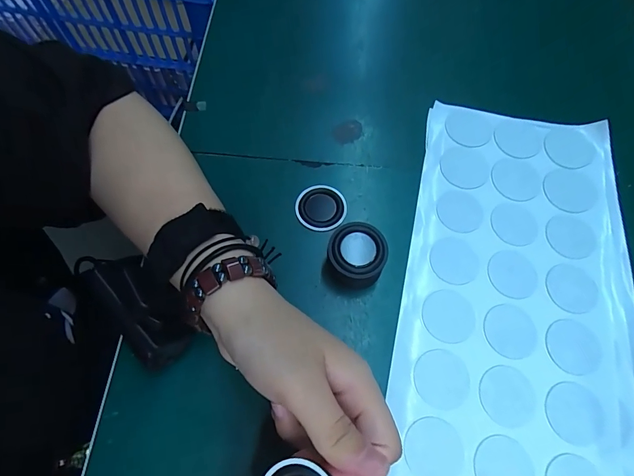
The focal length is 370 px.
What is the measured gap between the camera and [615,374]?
0.237m

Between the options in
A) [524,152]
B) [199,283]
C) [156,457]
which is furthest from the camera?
[524,152]

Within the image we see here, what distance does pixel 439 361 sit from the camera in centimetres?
24.0

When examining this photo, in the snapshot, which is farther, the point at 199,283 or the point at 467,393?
the point at 467,393

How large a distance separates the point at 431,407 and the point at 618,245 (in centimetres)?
18.5

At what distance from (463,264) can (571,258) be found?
0.263ft

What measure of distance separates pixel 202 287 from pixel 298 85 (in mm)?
647

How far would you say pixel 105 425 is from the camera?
228mm

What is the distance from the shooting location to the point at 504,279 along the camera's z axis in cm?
25.9

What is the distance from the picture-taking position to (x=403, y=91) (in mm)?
801

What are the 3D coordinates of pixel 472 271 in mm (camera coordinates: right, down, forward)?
(111, 24, 261)

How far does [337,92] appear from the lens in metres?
0.797

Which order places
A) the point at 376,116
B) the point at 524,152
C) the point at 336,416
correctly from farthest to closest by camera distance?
the point at 376,116
the point at 524,152
the point at 336,416

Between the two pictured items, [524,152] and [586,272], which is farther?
[524,152]

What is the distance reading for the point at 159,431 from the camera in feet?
0.754

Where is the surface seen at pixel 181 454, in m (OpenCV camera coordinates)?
(-0.083, 0.134, 0.226)

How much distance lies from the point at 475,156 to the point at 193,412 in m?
0.281

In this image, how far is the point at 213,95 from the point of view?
73.2 centimetres

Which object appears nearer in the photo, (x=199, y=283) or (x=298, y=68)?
(x=199, y=283)

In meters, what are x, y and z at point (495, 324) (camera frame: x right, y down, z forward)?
(0.121, 0.059, 0.248)

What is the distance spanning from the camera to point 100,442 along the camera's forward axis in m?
0.224

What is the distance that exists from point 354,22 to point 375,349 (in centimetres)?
63.5

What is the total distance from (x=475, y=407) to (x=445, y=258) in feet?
0.322
